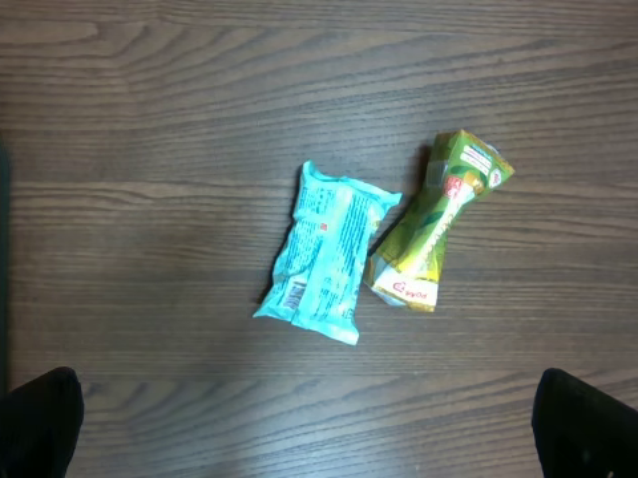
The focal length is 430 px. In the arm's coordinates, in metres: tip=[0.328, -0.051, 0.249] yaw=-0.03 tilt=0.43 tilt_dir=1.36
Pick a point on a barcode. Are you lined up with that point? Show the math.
Barcode: at (297, 290)
Spot straight below the gripper: (271, 273)
Offset right in the picture ≈ 0.019 m
Offset up in the picture ≈ -0.011 m
Picture right, in the arm's axes = (cos(yaw), sin(yaw)) = (cos(-0.03), sin(-0.03)) = (1.000, -0.030)
Picture up, in the arm's axes = (-sin(yaw), cos(yaw)) = (0.030, 1.000)
Move = offset right · picture right + offset up · picture up = 0.019 · (1.000, -0.030) + (-0.011) · (0.030, 1.000) = (0.019, -0.012) m
Target = tip + move = (0.328, -0.051) + (0.019, -0.012) = (0.347, -0.063) m
Distance to move = √(0.019² + (-0.012)²) = 0.022 m
Lined up (within 0.02 m)? 0.022 ≥ 0.02, so no
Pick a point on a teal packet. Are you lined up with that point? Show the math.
Teal packet: at (342, 207)
Spot straight below the gripper: (271, 273)
Offset right in the picture ≈ 0.052 m
Offset up in the picture ≈ 0.052 m
Picture right, in the arm's axes = (cos(yaw), sin(yaw)) = (cos(-0.03), sin(-0.03)) = (1.000, -0.030)
Picture up, in the arm's axes = (-sin(yaw), cos(yaw)) = (0.030, 1.000)
Move = offset right · picture right + offset up · picture up = 0.052 · (1.000, -0.030) + 0.052 · (0.030, 1.000) = (0.054, 0.050) m
Target = tip + move = (0.328, -0.051) + (0.054, 0.050) = (0.382, -0.001) m
Distance to move = √(0.054² + 0.050²) = 0.074 m
Lined up (within 0.02 m)? 0.074 ≥ 0.02, so no
